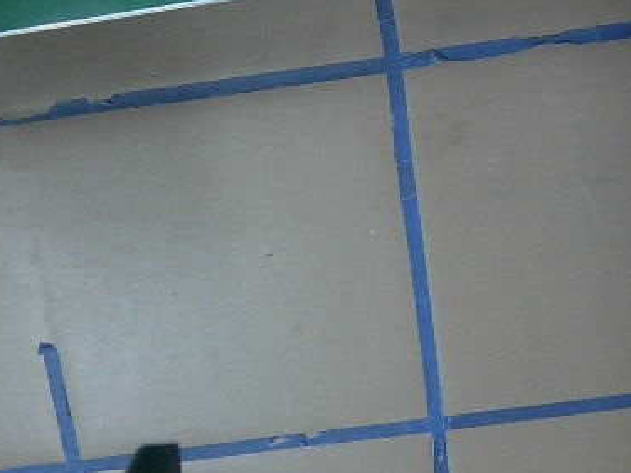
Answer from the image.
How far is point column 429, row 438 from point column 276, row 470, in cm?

10.5 centimetres

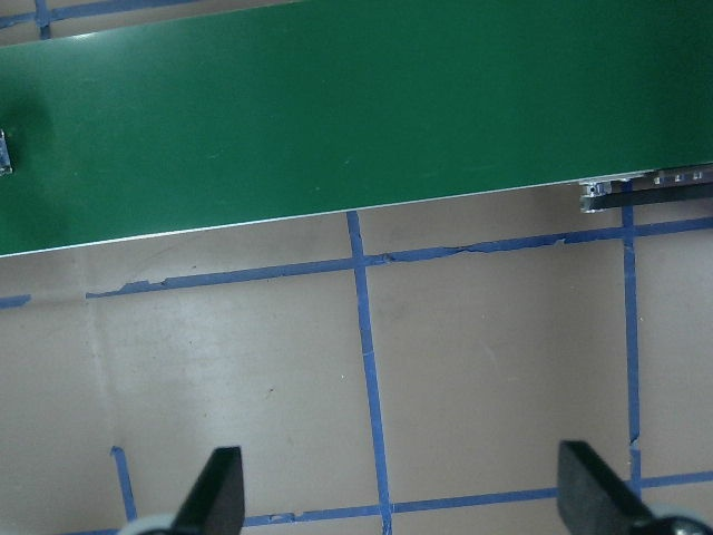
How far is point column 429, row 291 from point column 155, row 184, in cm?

24.3 centimetres

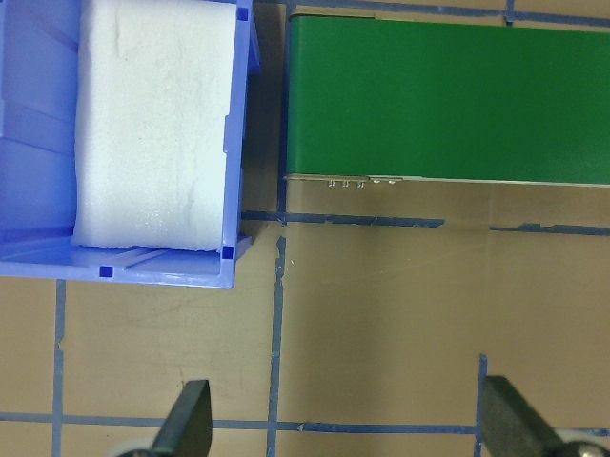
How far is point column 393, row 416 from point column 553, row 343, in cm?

20.4 centimetres

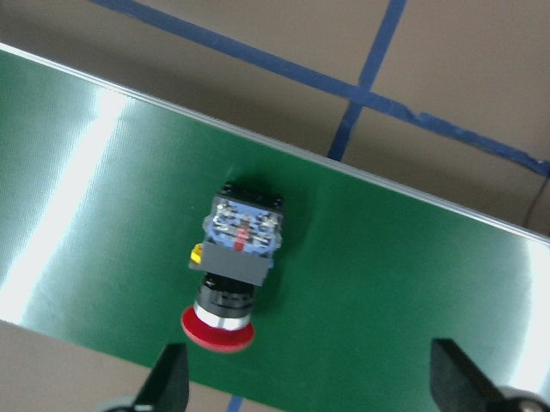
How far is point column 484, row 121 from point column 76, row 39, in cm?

27.1 centimetres

